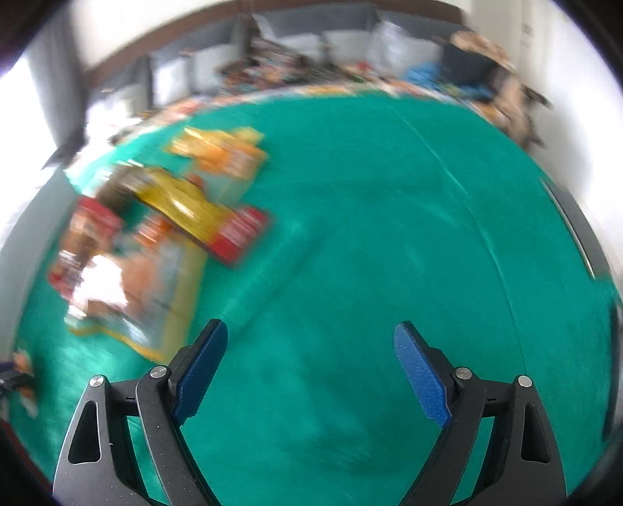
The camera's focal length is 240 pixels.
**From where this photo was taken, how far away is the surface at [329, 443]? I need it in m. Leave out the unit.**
0.099

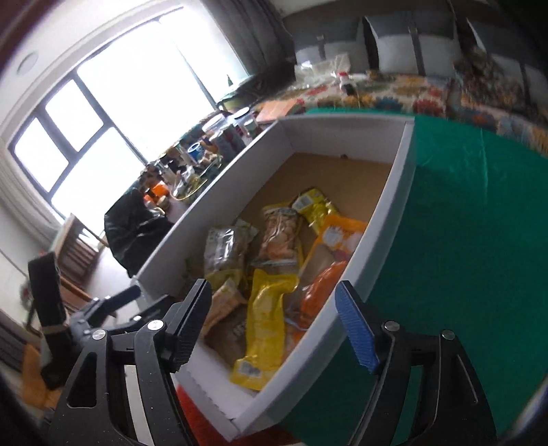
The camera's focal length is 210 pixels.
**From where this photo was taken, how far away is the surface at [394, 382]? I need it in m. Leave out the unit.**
0.042

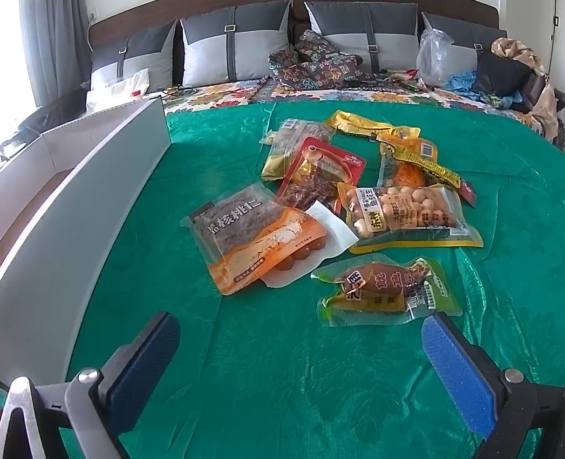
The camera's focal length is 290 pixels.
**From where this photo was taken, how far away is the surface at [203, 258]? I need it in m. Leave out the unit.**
0.280

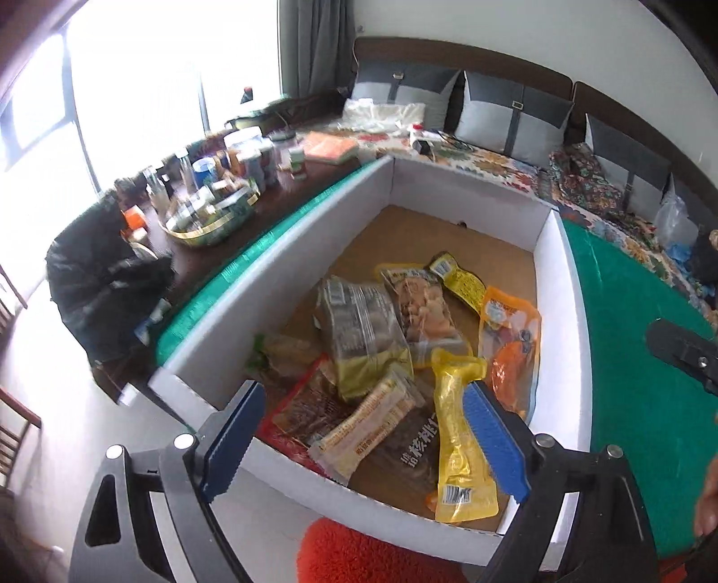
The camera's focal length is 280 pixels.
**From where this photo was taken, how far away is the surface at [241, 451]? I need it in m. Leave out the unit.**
0.080

